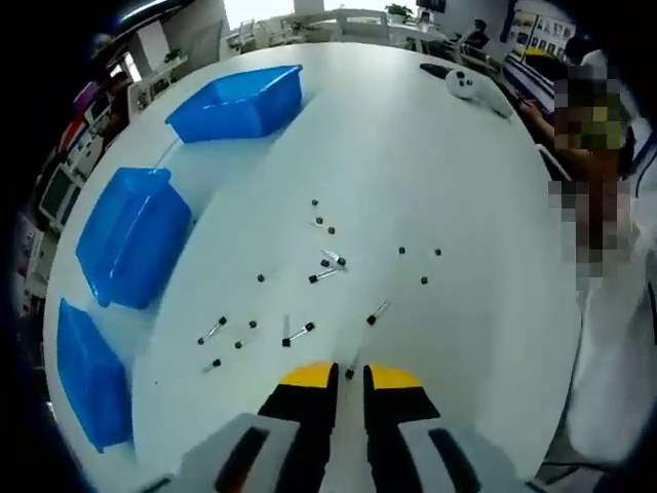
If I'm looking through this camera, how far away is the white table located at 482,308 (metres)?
0.136
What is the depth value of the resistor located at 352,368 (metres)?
0.124
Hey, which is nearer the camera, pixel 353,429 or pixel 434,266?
pixel 353,429
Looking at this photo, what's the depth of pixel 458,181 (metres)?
0.178
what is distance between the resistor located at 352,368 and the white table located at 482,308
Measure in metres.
0.103
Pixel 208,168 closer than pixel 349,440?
No
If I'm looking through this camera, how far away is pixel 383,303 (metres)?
0.139
